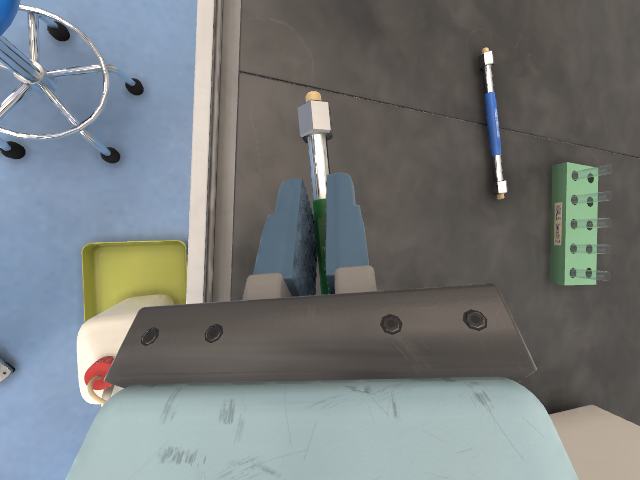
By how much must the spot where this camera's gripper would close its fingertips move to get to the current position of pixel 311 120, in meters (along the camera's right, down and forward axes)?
(-0.005, -0.042, 0.000)

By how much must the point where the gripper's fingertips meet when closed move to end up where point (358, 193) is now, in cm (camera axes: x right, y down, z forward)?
(4.1, -3.5, 16.4)

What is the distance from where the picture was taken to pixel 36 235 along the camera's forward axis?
2.800ft

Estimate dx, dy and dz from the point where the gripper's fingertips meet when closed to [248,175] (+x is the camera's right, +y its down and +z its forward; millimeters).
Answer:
(-70, -46, 128)

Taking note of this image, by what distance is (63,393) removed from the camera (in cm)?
87.4

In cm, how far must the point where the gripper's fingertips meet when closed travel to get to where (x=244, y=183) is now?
15.2

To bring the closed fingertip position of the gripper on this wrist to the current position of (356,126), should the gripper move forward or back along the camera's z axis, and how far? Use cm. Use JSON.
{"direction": "forward", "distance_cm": 16.3}

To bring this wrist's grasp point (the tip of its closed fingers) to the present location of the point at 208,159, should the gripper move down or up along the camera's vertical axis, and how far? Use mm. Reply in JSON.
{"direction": "up", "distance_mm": 82}

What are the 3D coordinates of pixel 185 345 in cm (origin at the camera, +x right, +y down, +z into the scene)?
(-3.3, 2.6, 6.6)

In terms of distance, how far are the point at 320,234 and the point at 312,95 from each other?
7.0 cm

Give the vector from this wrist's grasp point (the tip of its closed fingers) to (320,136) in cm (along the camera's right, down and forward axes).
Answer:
(-0.1, -3.6, 0.4)

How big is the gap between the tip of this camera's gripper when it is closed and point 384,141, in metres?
0.211

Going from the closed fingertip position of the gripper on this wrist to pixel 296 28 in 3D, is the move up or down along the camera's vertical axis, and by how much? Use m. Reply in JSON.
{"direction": "up", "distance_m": 0.199}

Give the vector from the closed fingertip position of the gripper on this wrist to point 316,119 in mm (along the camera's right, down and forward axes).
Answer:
(-3, -43, 0)

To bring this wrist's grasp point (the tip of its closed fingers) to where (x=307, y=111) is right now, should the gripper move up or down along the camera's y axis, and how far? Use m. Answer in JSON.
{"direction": "up", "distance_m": 0.047}

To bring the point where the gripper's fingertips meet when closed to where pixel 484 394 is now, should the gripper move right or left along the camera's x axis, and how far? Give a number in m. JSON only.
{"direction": "right", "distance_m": 0.029}

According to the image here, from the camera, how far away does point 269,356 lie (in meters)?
0.061

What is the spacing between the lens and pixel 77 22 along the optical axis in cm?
88.7
